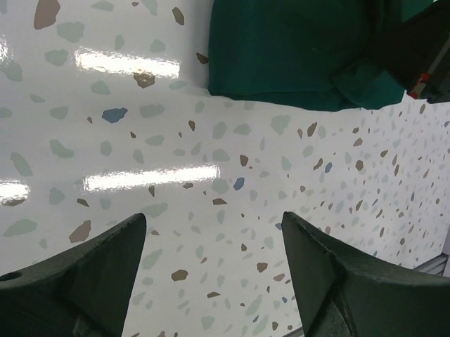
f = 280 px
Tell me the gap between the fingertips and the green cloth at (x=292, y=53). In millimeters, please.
163 millimeters
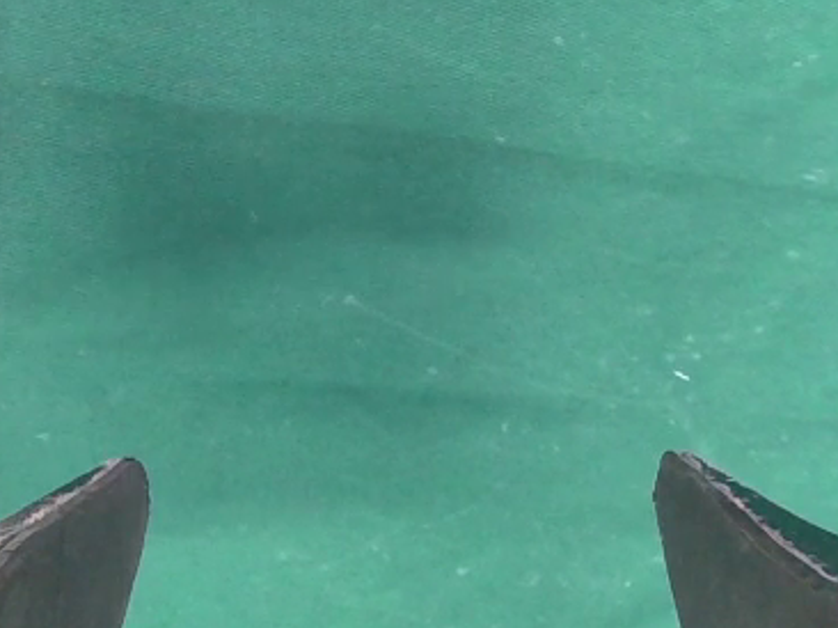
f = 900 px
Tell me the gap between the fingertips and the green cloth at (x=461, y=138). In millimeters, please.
72 millimeters
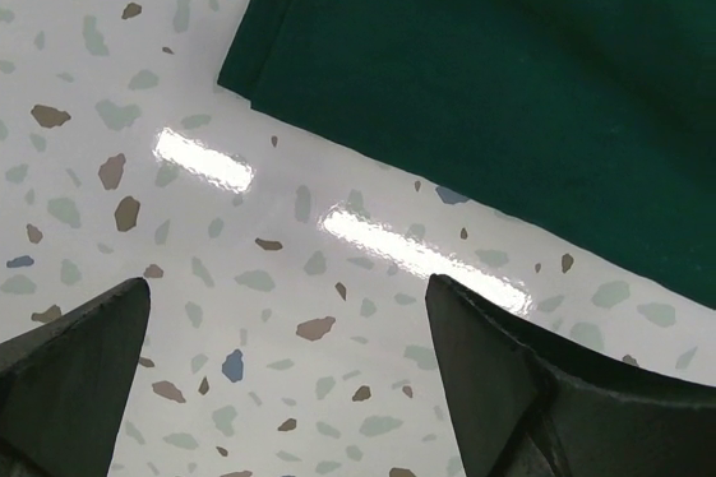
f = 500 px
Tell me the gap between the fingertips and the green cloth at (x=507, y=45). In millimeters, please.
148 millimeters
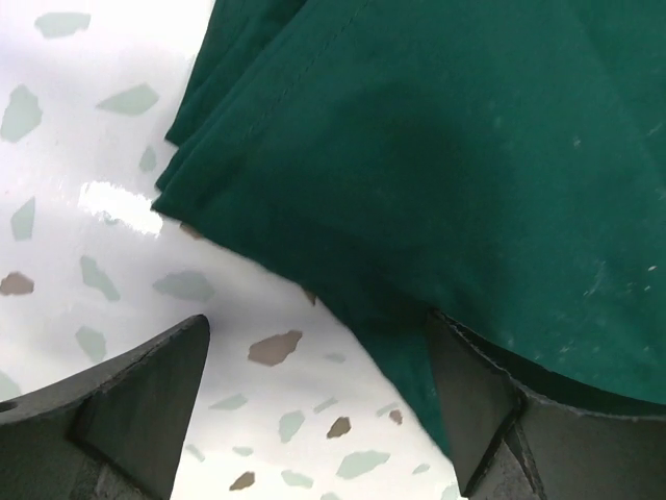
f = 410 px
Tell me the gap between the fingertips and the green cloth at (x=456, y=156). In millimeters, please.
78 millimeters
